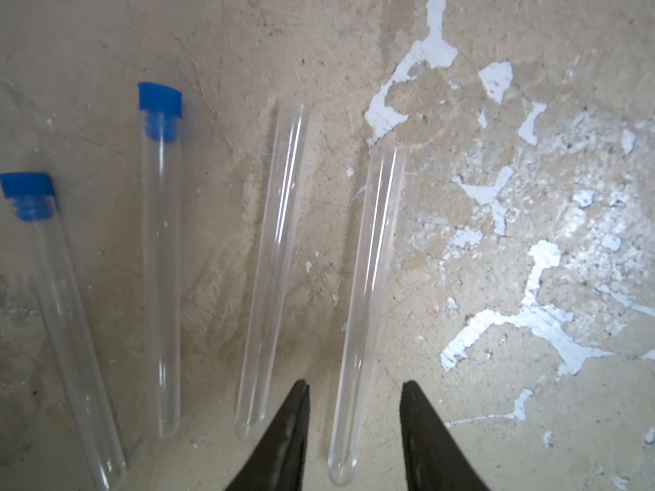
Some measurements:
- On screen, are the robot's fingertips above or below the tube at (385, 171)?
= below
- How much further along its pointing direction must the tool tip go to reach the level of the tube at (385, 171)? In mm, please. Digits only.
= 62
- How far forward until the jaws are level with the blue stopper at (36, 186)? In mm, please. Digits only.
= 67
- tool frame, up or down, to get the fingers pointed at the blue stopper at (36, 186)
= up
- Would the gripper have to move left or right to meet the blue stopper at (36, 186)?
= left
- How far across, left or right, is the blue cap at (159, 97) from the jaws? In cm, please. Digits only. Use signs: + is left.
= 8.4
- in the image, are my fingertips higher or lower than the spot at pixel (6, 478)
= higher
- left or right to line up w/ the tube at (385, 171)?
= right
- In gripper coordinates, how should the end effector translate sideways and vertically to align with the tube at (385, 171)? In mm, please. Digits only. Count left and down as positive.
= [-13, -59]
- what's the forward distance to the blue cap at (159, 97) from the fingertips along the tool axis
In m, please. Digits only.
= 0.068
